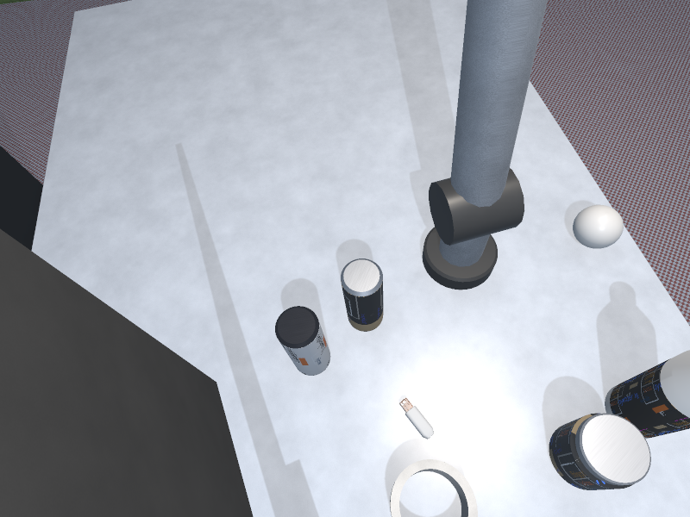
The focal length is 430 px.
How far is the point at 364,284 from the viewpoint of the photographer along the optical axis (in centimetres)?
52.8

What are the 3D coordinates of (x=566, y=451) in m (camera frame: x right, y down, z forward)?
(0.249, 0.218, 0.487)

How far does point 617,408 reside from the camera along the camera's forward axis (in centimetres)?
53.3

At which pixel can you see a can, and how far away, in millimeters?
[303, 339], 499 millimeters

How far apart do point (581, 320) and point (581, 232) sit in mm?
131

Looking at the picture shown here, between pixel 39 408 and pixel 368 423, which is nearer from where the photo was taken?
pixel 39 408

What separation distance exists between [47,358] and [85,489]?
0.214ft

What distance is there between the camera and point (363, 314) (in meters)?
0.57

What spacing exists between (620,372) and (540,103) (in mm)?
521

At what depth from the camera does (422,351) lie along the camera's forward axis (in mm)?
617

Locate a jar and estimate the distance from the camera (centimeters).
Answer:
(599, 452), 45.3 centimeters

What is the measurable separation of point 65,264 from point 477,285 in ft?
2.25

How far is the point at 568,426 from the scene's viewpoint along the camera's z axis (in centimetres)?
50.1

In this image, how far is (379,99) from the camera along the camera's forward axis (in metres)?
0.88

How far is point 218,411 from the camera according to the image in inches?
18.18

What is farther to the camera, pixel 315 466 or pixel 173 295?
pixel 173 295

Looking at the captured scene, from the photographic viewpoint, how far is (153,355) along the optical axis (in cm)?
34.7

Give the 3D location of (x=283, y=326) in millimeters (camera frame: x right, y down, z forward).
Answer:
(-73, 80, 510)

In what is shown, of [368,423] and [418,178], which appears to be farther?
[418,178]

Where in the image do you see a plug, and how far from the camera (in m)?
(417, 419), 0.561 m
